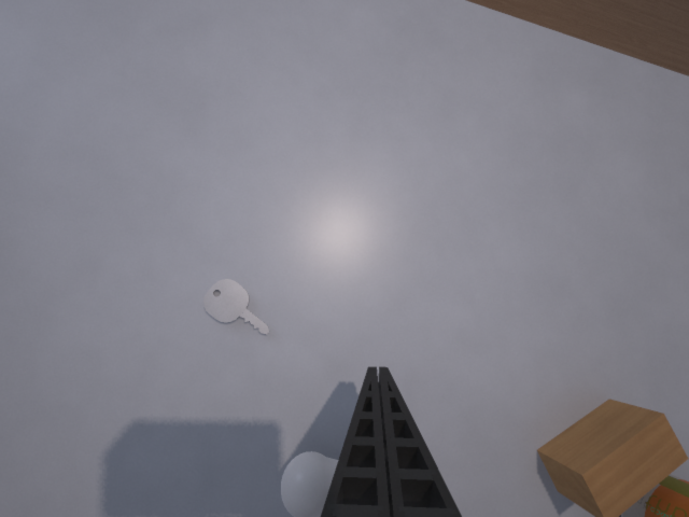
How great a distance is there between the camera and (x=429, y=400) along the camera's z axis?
196 mm

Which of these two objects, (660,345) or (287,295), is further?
(660,345)

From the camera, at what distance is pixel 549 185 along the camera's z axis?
23.7cm

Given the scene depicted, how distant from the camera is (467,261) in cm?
21.6

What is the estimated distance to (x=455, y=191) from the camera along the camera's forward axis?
22.3 centimetres

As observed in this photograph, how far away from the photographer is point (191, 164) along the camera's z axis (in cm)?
19.6

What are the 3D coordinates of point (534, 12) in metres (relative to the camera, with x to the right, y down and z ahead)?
(0.636, -0.823, 1.075)

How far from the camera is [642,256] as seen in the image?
0.785ft

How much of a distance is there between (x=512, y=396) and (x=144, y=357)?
221 millimetres

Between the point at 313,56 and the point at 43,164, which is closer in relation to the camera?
the point at 43,164

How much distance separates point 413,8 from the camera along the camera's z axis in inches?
9.59

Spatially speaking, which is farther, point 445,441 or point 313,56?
point 313,56

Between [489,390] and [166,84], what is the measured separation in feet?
0.920

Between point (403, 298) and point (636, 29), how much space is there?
160.5 cm

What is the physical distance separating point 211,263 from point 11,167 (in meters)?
0.121

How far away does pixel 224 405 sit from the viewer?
17.7cm

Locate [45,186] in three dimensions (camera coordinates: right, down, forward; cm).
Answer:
(-16.8, -4.0, 18.1)

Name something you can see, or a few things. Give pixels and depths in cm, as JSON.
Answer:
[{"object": "block", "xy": [613, 457], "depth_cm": 17.5}, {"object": "key", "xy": [231, 304], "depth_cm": 18.4}, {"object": "bulb", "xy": [307, 484], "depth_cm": 15.3}]
